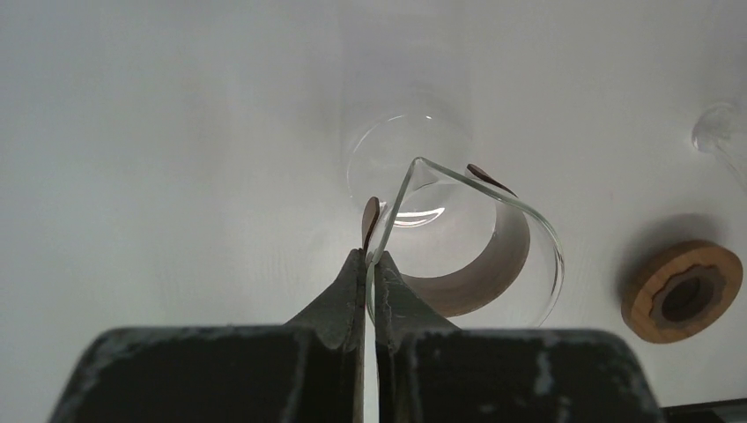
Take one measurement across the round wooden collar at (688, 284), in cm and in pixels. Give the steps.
Physical size ≈ 9.6 cm
Edges: (638, 335), (724, 248)
Size in pixels = sqrt((724 - 638)^2 + (335 - 248)^2) = 122 px
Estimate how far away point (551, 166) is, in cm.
27.6
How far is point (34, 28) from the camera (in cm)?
19.7
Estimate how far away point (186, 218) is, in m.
0.251
